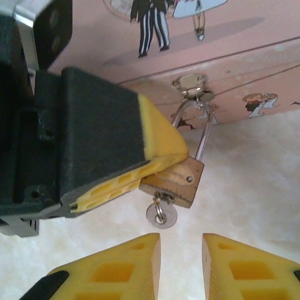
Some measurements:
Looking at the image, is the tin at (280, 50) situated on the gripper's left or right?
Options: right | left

right

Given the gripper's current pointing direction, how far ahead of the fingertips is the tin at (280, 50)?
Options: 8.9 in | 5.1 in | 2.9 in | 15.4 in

2.9 in

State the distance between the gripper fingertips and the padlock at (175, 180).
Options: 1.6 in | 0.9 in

1.6 in

